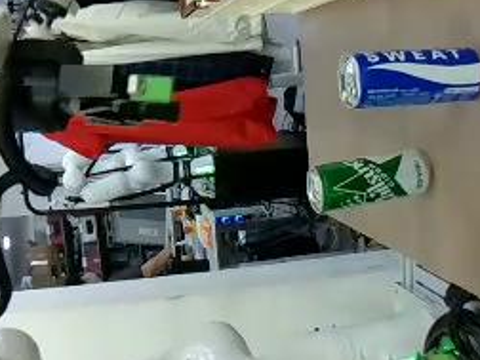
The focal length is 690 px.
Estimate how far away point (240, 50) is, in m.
2.051
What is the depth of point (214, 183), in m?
3.164
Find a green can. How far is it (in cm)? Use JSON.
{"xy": [353, 183], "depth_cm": 72.9}
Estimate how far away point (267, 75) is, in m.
2.149
